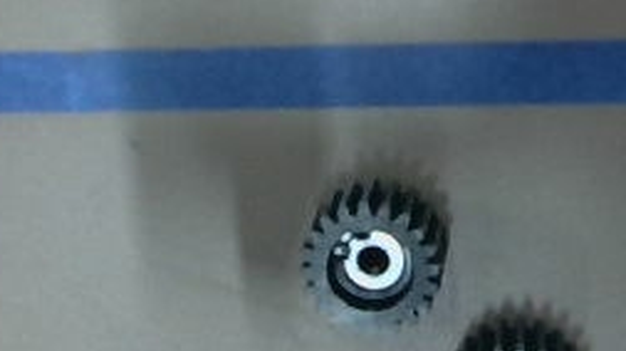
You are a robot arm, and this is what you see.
need width of the small black bearing gear at column 374, row 258
A rough figure will do. Say it as you would aloud.
Answer: Two centimetres
